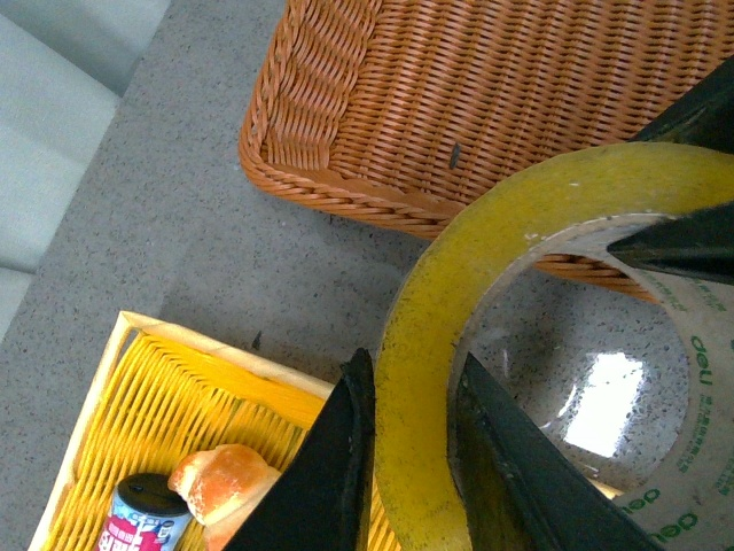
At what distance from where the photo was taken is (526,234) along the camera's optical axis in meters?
0.091

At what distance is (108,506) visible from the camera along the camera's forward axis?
0.277 m

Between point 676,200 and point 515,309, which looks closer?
point 676,200

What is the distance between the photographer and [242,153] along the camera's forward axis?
26.9 centimetres

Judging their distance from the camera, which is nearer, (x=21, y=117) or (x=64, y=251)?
(x=21, y=117)

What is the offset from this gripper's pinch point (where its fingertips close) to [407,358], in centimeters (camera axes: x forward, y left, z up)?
(-1.1, 0.2, 0.3)

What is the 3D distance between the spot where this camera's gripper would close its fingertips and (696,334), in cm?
8.3

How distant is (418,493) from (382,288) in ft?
0.698

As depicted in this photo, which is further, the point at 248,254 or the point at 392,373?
the point at 248,254

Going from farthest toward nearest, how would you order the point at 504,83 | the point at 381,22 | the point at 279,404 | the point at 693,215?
the point at 381,22, the point at 504,83, the point at 279,404, the point at 693,215

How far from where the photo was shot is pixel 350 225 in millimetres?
313

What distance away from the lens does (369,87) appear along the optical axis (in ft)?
1.027

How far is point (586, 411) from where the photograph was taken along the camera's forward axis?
0.811ft

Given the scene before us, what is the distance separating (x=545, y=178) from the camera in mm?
92

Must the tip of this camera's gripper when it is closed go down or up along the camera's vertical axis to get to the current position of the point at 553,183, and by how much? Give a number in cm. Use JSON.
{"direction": "up", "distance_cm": 3.8}

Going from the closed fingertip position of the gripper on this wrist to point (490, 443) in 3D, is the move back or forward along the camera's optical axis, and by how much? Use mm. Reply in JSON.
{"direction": "back", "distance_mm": 27}

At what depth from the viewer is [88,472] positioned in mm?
265

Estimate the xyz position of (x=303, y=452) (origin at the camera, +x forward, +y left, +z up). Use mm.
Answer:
(69, 9, -26)

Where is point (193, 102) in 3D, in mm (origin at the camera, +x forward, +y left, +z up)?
(374, 142, 147)

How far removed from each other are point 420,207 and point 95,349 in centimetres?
27.2

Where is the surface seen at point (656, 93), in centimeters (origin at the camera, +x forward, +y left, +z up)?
(26.4, -16.9, 11.0)

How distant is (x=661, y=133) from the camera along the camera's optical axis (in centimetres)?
11.0

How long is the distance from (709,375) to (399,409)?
94 mm

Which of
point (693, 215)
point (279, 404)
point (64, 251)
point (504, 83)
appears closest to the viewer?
point (693, 215)

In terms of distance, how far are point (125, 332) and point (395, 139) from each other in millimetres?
205

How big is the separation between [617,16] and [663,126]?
0.224 meters

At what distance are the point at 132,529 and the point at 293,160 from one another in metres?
0.228
